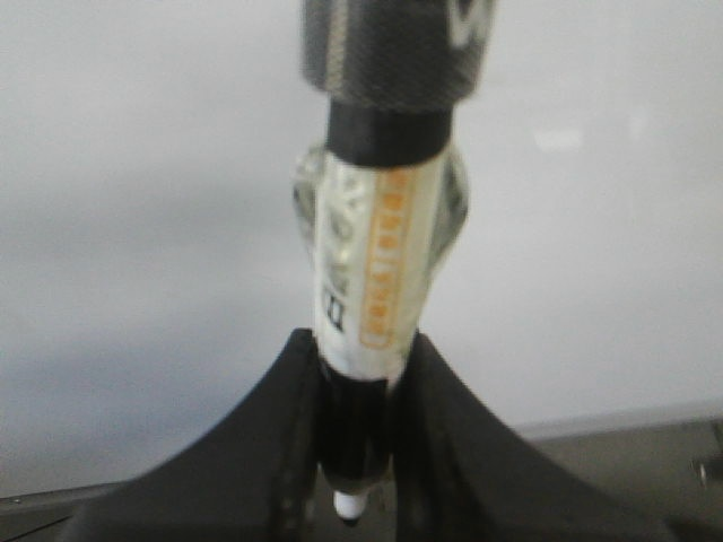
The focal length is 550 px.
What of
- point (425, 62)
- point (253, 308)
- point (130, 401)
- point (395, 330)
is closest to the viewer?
point (425, 62)

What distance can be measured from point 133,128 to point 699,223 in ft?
0.618

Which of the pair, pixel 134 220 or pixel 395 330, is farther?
pixel 134 220

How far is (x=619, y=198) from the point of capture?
0.611ft

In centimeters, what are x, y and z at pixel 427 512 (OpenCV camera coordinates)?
(0.9, 3.6, 7.5)

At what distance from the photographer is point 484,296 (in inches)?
8.68

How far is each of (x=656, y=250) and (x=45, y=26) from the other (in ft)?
0.675

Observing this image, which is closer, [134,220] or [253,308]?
[134,220]

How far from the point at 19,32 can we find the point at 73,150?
35mm

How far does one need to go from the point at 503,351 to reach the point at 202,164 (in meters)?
0.156

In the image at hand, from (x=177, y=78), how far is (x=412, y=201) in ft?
0.351

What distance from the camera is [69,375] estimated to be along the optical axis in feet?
0.819

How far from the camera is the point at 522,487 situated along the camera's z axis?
67 mm

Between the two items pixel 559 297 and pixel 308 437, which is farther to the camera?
pixel 559 297

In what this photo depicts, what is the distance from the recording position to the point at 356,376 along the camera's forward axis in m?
0.091

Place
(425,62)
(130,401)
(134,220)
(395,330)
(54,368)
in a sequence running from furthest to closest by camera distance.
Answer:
(130,401) > (54,368) > (134,220) > (395,330) > (425,62)

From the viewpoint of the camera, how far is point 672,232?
0.651 ft

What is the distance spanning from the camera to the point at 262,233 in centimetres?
18.9

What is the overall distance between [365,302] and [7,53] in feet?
0.416

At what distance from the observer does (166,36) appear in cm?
14.1

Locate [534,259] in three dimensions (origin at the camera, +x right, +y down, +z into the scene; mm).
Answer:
(64, 5, 206)

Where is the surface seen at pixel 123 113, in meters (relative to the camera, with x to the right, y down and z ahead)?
(-0.066, -0.037, 0.155)

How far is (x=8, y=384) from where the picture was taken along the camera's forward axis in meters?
0.253
